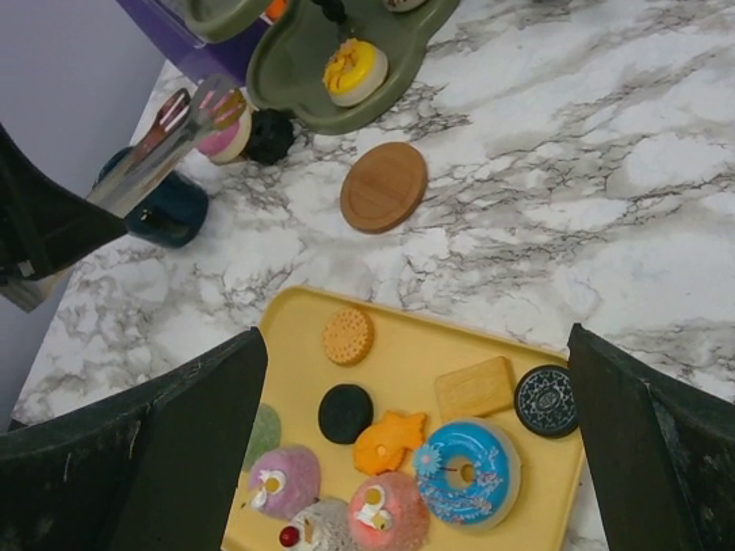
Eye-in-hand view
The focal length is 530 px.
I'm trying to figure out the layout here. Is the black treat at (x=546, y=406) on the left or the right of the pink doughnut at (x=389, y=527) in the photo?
Right

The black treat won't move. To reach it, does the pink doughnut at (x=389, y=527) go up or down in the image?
Up

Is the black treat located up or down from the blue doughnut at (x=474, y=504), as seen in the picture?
Up

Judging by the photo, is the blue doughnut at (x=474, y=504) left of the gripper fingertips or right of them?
Right

